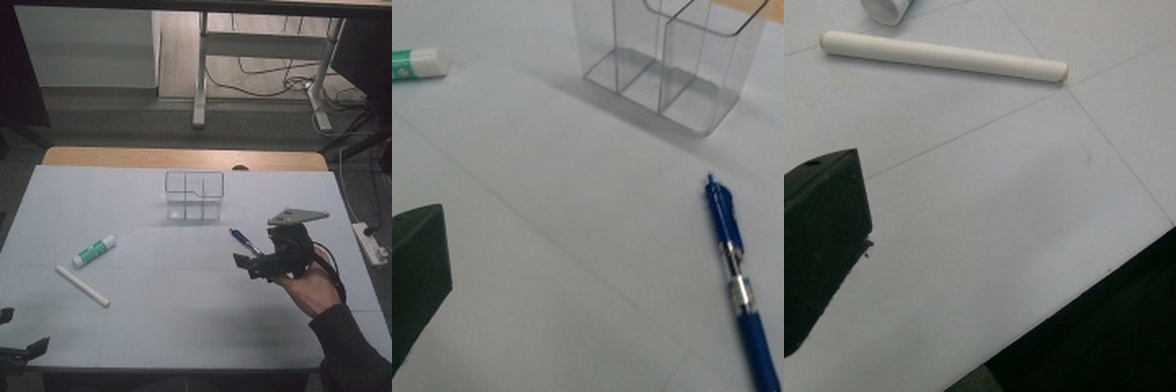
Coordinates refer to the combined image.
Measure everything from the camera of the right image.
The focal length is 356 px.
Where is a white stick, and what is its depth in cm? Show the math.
Position in the image: (943, 56)
Edge pixels: (820, 41), (1068, 73)
Span in the image = sqrt((1068 - 820)^2 + (73 - 41)^2) = 250 px
Physical span ≈ 14.6 cm
Distance = focal length * physical span / span in the image = 356 * 14.6 / 250 = 20.8 cm
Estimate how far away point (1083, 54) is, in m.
0.242
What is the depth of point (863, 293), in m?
0.160
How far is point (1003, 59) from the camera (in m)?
0.216
